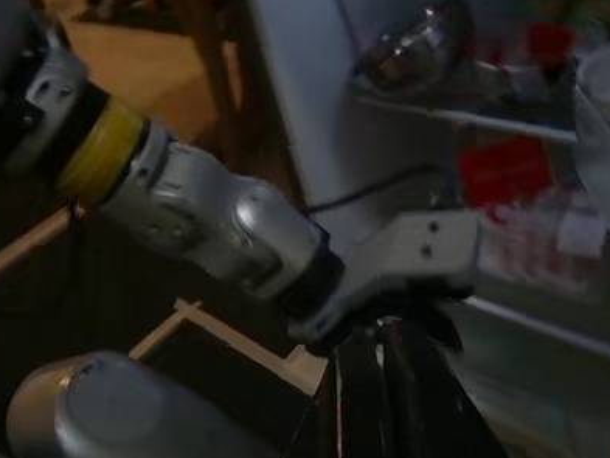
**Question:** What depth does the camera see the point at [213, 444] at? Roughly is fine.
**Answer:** I'd estimate 39 cm.

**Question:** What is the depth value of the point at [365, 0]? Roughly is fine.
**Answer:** 63 cm.

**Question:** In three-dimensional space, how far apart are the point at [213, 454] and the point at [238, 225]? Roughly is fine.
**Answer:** Roughly 15 cm in a straight line.

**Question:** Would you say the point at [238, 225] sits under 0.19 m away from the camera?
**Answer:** no

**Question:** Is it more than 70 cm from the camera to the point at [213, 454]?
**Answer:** no

